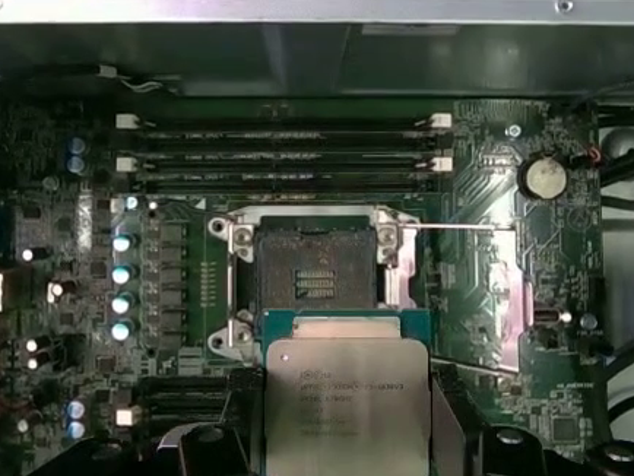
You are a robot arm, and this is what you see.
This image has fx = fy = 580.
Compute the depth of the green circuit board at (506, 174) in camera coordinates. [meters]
0.287 meters
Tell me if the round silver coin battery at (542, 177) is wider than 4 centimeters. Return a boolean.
false
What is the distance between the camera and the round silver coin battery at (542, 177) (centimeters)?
28.2 centimeters
